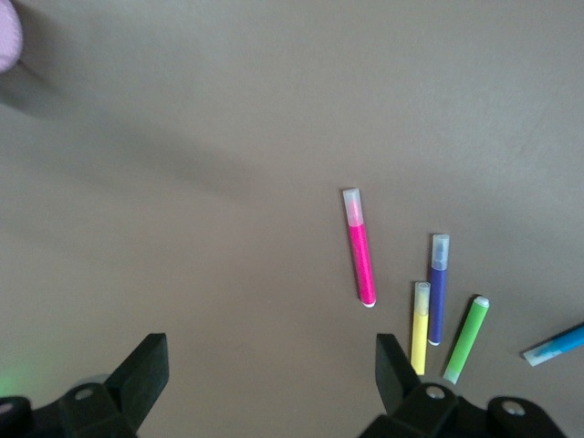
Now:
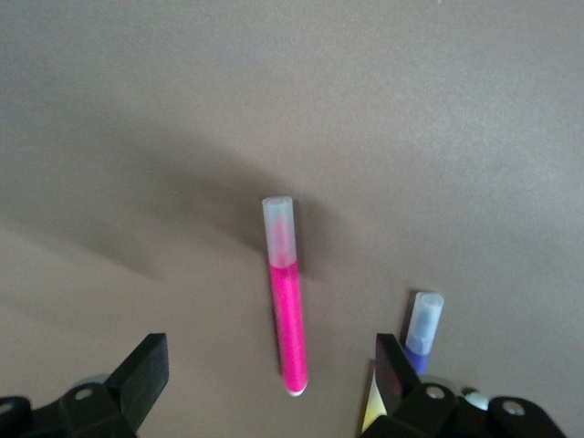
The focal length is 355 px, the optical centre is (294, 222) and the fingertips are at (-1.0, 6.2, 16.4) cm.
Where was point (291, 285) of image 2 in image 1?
[362, 236]
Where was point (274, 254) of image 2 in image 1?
[351, 219]
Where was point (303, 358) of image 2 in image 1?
[372, 281]
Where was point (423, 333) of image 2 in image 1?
[441, 257]
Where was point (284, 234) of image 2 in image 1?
[355, 208]
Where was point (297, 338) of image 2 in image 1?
[368, 268]
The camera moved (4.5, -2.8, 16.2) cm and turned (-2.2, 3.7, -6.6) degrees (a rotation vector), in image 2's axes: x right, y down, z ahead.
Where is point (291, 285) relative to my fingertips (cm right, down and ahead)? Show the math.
Same point in image 1: (362, 236)
Lens distortion: small
Corrected for the turn = (362, 236) rotated by (2.2, -3.7, 6.6) degrees = (337, 229)
Disparity in y = 229 - 285 = -56 px
Pixels from centre = 229 - 222 = 7 px
Depth = (focal length * move down - pixels from centre * move ahead) / disparity = (355 * (-2.8) - 7 * 16.2) / (-56) = (-994 - 113.4) / (-56) = -1107.4 / (-56) = 19.8 cm
Right of the camera = (x - centre x) * depth / focal length = (291 - 294) * 19.8 / 355 = -0.2 cm
Down from the camera = (y - centre y) * depth / focal length = (285 - 222) * 19.8 / 355 = 3.5 cm
Offset = (right, down, depth) - fingertips = (-0.2, 3.5, 19.8) - (-1.0, 6.2, 16.4) = (0.8, -2.7, 3.4) cm
Would closing now pinch that exact spot? no
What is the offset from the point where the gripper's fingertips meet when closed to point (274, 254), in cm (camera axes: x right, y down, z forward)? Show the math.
Same point in image 1: (351, 219)
Lens distortion: small
Corrected for the turn = (351, 219) rotated by (2.2, -3.7, 6.6) degrees = (329, 211)
Disparity in x = 329 - 274 = 55 px
Pixels from centre = 329 - 294 = 35 px
Depth = (focal length * move right - pixels from centre * move ahead) / disparity = (355 * 4.5 - 35 * 16.2) / 55 = (1597.5 - 567) / 55 = 1030.5 / 55 = 18.7 cm
Right of the camera = (x - centre x) * depth / focal length = (274 - 294) * 18.7 / 355 = -1.1 cm
Down from the camera = (y - centre y) * depth / focal length = (254 - 222) * 18.7 / 355 = 1.7 cm
Offset = (right, down, depth) - fingertips = (-1.1, 1.7, 18.7) - (-1.0, 6.2, 16.4) = (-0.1, -4.5, 2.3) cm
Would closing now pinch that exact spot? no
